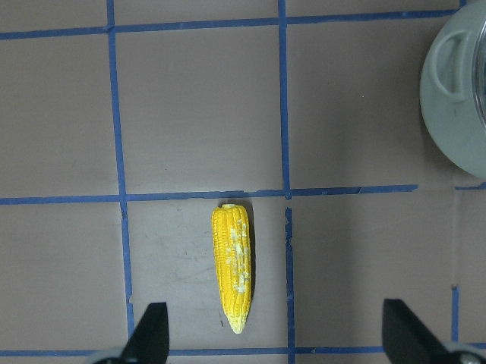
Teleop check — nudging the hand 18cm forward, would it still be short of the corn at (230, 224)?
=> Yes.
Given the wrist camera frame, should the end effector be moved up or down to point directly at the pot handle at (459, 36)? Answer in a sentence.
=> Camera frame says up.
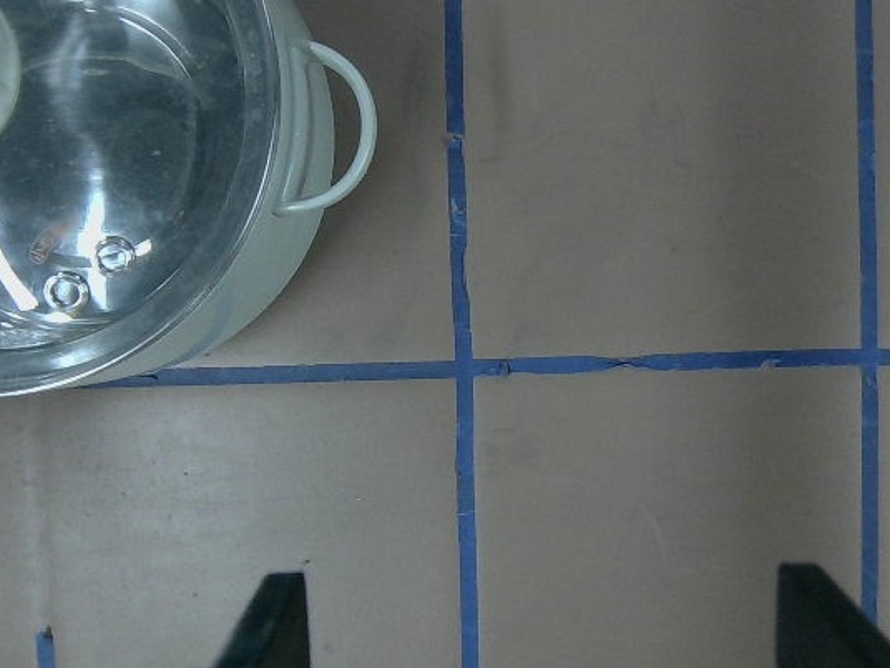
Teleop check — nudging the hand 20cm forward, would it still be short of the pot handle at (334, 60)?
=> No.
Given the wrist camera frame, should the end effector be moved up or down to point directly at the pot handle at (334, 60)? Answer in a sentence.
=> Camera frame says up.
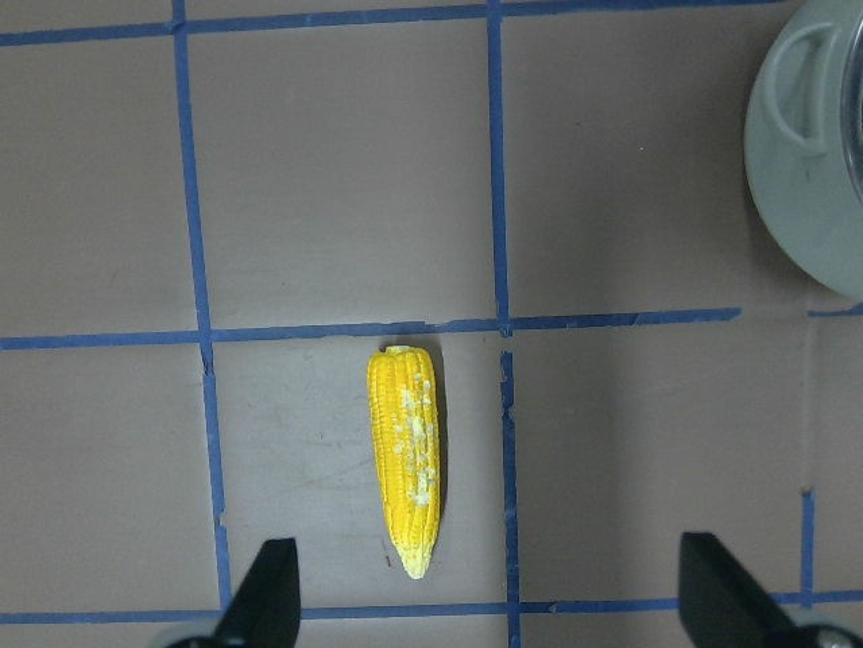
Teleop check — nudging the hand 10cm forward, would it still be short of the pot handle at (823, 33)?
=> Yes.
Given the wrist camera frame, should the end effector be moved up or down to point directly at the pot handle at (823, 33)? Answer in a sentence.
=> Camera frame says up.
